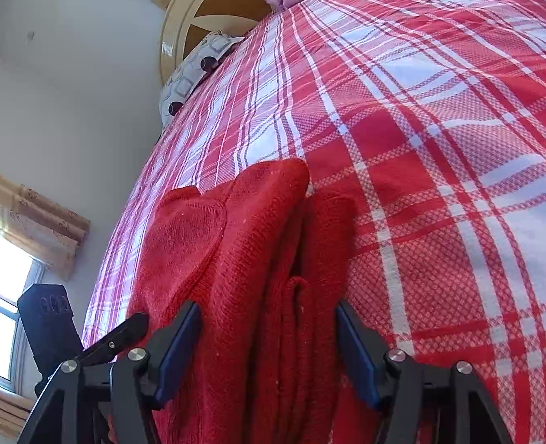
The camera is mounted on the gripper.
- Identify whichever of the garment at <246, 260> and the spot at pixel <352, 199> lies farther from the camera.
- The spot at pixel <352, 199> lies farther out.
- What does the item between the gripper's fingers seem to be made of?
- It seems to be made of soft fabric.
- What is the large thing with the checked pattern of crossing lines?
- It looks like a bed with a plaid cover.
- Pick the nearer of the spot at pixel <309, 372> and the spot at pixel <111, 342>.
- Pretty sure it's the spot at pixel <309, 372>.
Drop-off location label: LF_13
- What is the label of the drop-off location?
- LF_13
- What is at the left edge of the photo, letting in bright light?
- A window
- Which is closer: the spot at pixel <67, 203>, the spot at pixel <414, 282>?
- The spot at pixel <414, 282> sits closer.
